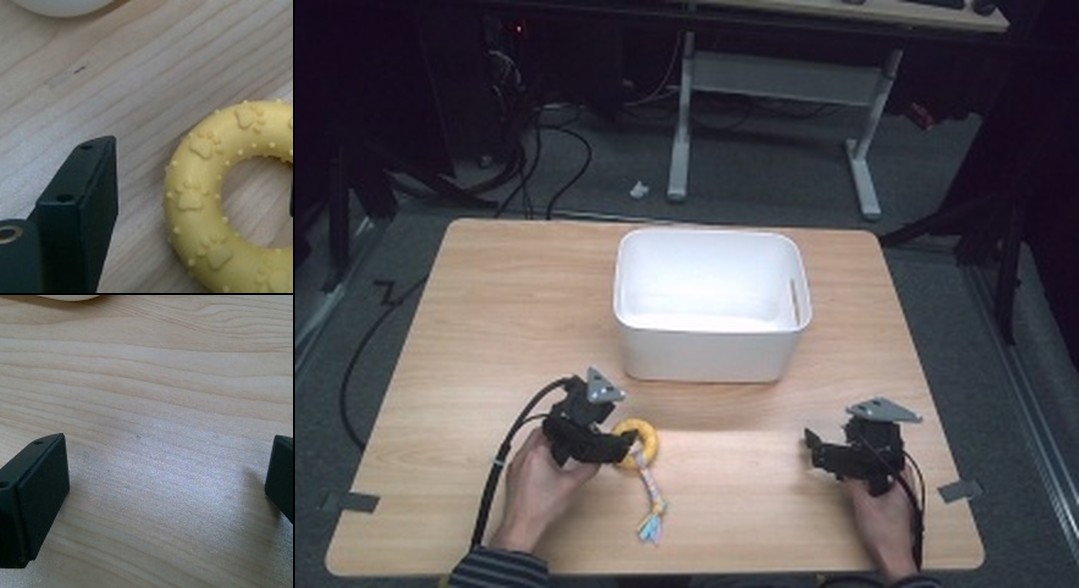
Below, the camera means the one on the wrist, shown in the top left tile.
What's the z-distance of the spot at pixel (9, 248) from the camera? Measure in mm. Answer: 66 millimeters
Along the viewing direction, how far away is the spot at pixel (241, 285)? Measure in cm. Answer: 10.9 centimeters
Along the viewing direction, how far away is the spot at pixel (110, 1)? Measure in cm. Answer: 15.9 centimeters
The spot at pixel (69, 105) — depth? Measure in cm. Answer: 15.4 centimeters
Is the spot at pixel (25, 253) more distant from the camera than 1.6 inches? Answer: Yes
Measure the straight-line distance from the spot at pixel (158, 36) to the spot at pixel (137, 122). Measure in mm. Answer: 41 millimeters
